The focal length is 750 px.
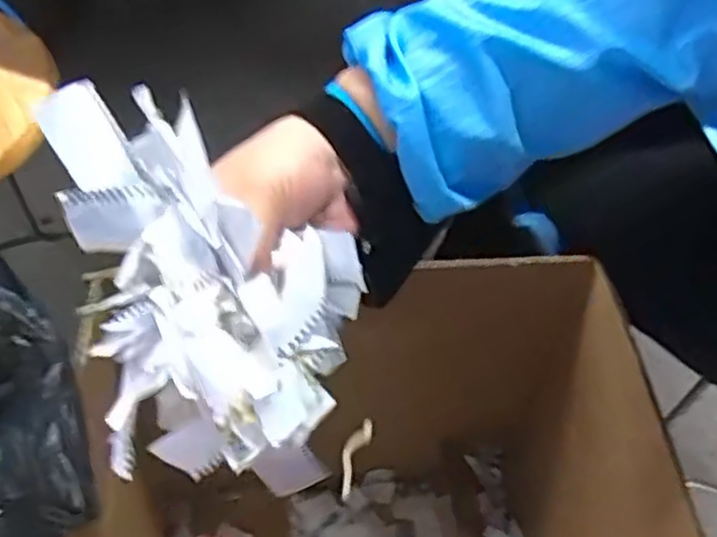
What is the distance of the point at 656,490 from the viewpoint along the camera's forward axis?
49.1cm

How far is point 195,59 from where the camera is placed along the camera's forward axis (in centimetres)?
166.1

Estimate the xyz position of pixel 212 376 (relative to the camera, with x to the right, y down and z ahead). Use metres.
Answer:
(-0.058, 0.043, 0.296)

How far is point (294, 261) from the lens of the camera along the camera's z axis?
0.341 metres

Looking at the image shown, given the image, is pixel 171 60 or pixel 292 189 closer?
pixel 292 189

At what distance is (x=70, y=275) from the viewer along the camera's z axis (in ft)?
3.928

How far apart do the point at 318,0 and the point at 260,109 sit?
28.0cm

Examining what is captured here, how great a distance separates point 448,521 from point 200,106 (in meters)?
1.141

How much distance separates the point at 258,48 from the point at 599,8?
1.454 metres

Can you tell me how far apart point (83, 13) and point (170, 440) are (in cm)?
137.6

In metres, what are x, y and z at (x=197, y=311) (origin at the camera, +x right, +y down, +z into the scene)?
(-0.065, 0.017, 0.304)

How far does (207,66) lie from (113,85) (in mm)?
225

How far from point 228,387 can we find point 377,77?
0.160 meters

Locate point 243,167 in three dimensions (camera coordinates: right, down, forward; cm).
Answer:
(-5.5, -4.8, 35.8)

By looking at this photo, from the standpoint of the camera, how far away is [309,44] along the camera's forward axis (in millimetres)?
1754

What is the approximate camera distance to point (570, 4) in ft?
1.159

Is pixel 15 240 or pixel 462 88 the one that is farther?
pixel 15 240

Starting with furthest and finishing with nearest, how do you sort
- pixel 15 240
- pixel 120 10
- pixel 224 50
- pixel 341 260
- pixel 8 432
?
pixel 224 50 → pixel 120 10 → pixel 15 240 → pixel 8 432 → pixel 341 260

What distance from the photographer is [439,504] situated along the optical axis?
2.987 ft

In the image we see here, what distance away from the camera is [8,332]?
0.547 metres

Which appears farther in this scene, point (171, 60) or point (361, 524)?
point (171, 60)

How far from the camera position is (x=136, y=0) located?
153.8 cm

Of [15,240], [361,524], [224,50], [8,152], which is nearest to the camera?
[8,152]
